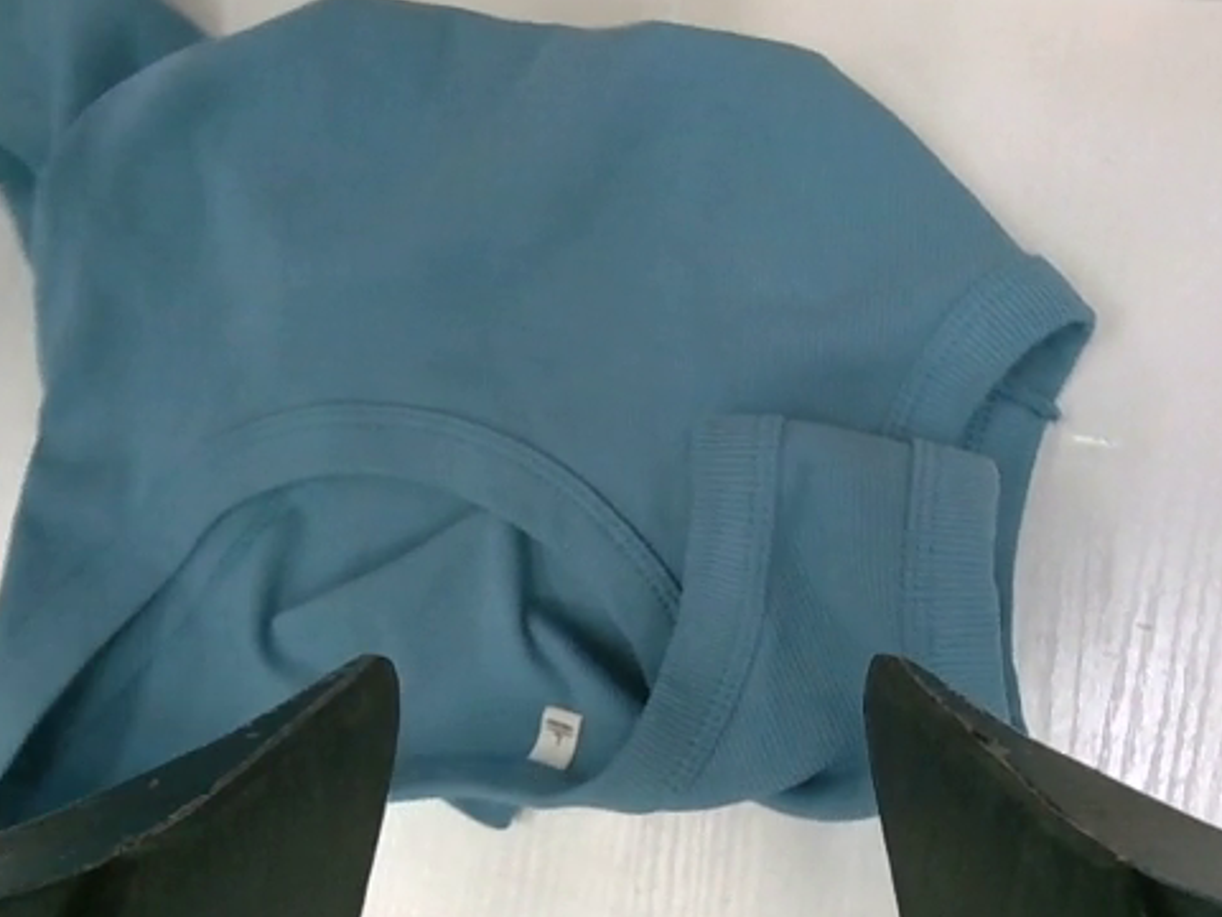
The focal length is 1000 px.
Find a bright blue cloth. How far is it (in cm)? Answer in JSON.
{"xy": [594, 375], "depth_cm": 25.1}
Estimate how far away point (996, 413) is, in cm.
24.2
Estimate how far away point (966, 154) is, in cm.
26.0
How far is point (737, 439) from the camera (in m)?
0.22
